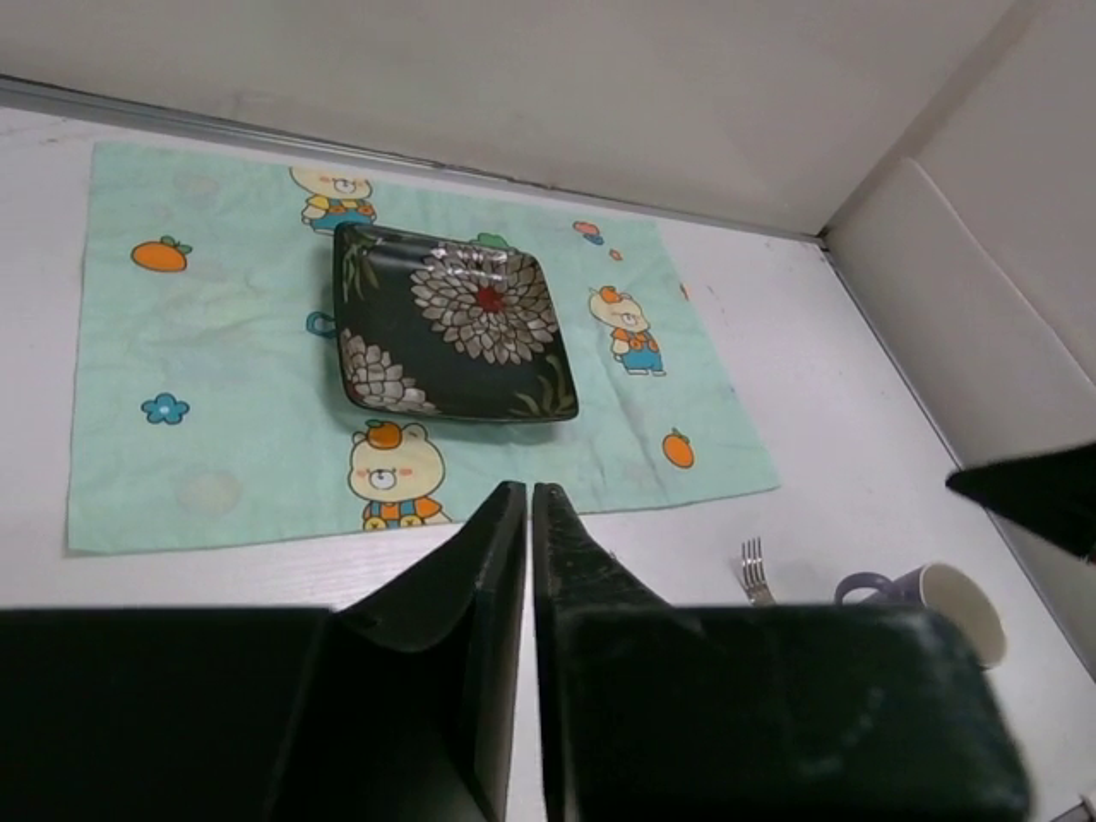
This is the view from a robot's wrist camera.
breadth of the dark square plate at (447, 326) (mm):
192
the fork at (756, 586) z distance from camera (mm):
558
